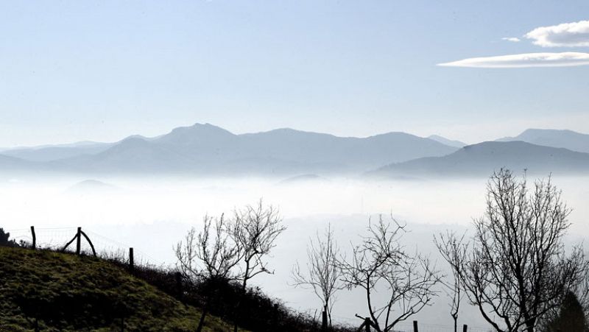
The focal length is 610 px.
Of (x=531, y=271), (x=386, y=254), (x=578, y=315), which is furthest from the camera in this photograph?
(x=578, y=315)

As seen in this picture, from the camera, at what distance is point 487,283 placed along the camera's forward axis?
1232 inches

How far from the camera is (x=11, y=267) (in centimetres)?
3278

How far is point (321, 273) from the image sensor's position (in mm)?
43156

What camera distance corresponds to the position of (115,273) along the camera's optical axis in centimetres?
3903

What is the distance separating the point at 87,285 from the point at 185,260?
37.8 ft

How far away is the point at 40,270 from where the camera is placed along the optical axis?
3403 cm

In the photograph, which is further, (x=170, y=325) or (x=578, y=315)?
(x=578, y=315)

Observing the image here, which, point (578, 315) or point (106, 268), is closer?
point (106, 268)

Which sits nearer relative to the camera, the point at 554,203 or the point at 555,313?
the point at 554,203

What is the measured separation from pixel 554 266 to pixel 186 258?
86.4 ft

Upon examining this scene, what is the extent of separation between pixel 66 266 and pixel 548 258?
28702mm

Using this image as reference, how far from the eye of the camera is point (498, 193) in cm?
3631

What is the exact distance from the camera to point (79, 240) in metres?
41.3

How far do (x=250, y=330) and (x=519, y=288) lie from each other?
58.6 feet

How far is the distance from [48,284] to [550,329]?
3518cm

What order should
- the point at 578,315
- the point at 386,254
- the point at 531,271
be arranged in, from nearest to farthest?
the point at 386,254 → the point at 531,271 → the point at 578,315

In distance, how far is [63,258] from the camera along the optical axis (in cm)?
3809

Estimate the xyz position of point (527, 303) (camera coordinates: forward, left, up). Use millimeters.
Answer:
(38188, -14586, -8618)

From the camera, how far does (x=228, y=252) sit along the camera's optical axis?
1531 inches

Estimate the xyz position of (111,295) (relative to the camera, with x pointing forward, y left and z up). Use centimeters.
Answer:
(3481, 1044, -739)

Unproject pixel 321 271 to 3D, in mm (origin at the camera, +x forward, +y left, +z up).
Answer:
(44719, -1970, -7717)

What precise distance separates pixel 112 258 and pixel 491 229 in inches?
1155
